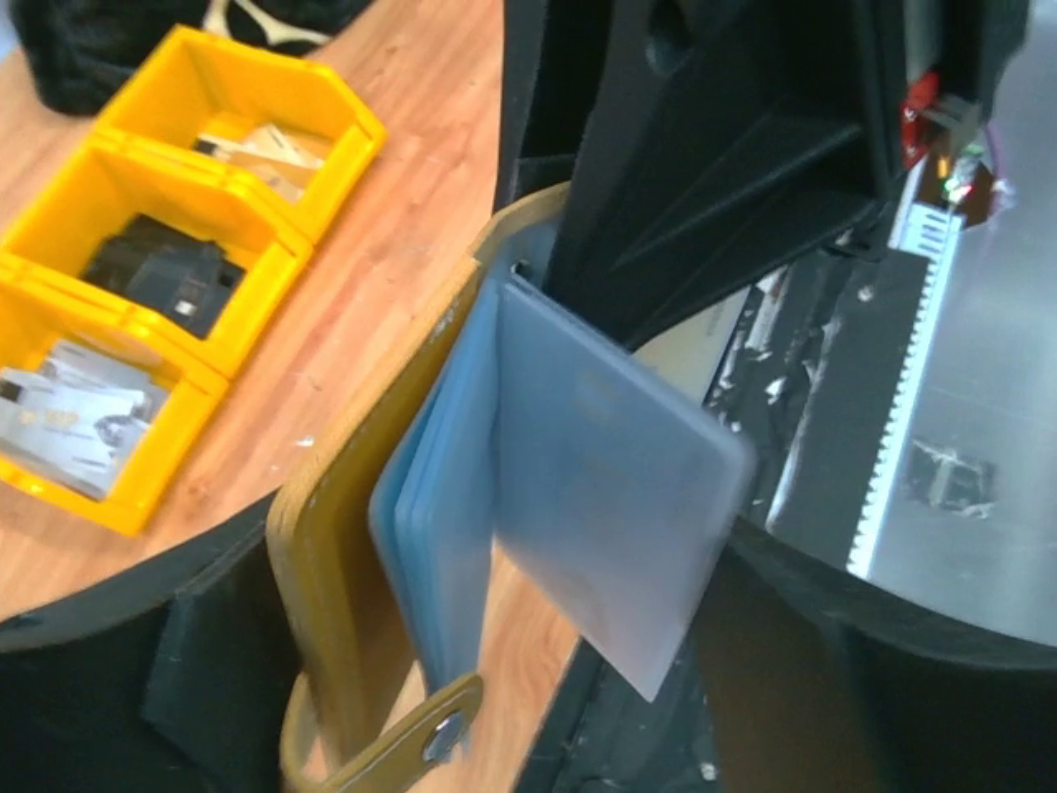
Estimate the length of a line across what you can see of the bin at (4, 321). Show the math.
Actual span: about 12.1 cm
Opposite edges: (1, 480), (92, 303)
Span in the image = sqrt((92 - 1)^2 + (480 - 303)^2) = 199 px
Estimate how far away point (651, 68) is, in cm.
10.2
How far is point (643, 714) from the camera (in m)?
0.425
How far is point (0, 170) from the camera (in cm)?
61.1
